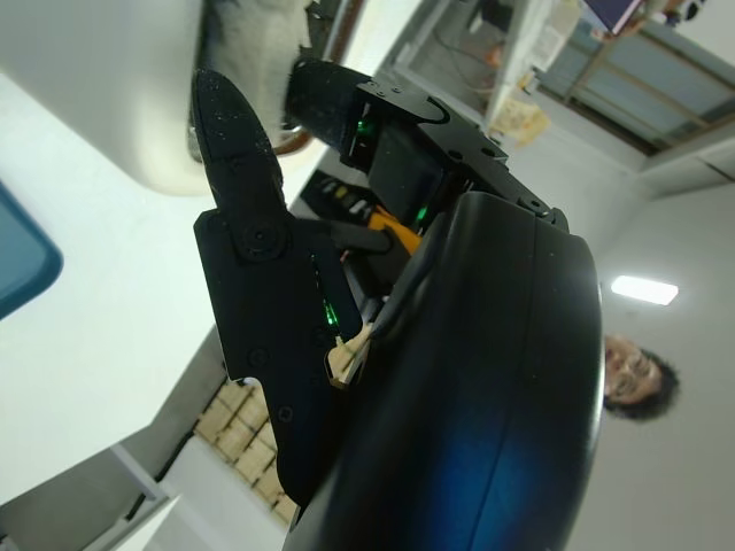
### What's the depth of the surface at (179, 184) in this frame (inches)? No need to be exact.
roughly 5 in

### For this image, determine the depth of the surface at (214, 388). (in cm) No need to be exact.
roughly 362 cm

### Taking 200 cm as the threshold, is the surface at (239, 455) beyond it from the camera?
yes

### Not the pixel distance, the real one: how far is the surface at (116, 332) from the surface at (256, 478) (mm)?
roughly 3754 mm

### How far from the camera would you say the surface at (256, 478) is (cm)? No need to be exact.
roughly 351 cm

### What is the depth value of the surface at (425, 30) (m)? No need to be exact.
roughly 1.99 m

